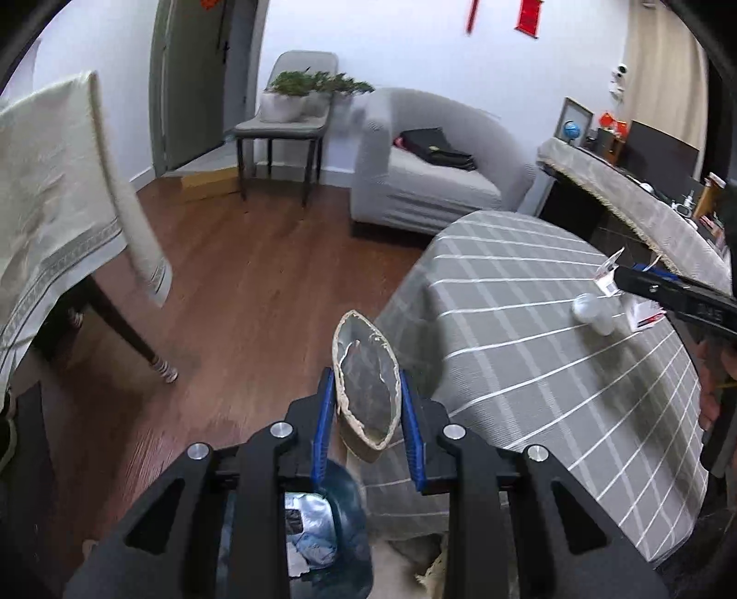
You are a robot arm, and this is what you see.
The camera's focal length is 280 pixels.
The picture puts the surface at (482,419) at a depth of 13.6 centimetres.
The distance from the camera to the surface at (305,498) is 48.0 centimetres.
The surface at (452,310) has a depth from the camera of 19.0 centimetres.
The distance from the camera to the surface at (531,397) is 14.7 centimetres.
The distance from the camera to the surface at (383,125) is 80.5 centimetres.
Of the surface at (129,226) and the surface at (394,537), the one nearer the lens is the surface at (394,537).
